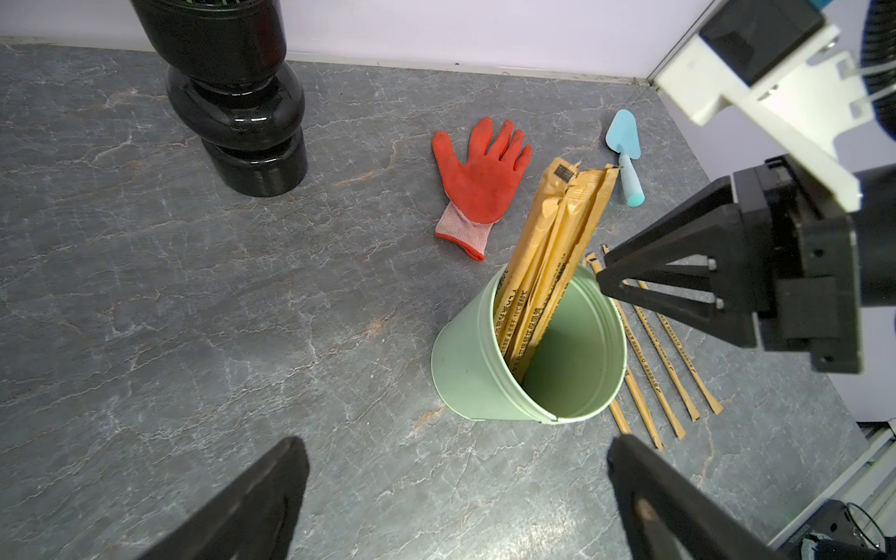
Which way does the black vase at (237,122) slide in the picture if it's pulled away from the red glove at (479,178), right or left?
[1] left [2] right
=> 1
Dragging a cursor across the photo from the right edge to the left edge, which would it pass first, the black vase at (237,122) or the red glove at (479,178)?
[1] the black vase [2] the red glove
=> 2
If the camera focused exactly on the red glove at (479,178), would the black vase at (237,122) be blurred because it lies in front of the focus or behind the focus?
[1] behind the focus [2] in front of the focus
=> 2
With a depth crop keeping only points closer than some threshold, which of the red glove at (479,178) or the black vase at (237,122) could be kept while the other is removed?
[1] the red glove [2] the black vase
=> 2
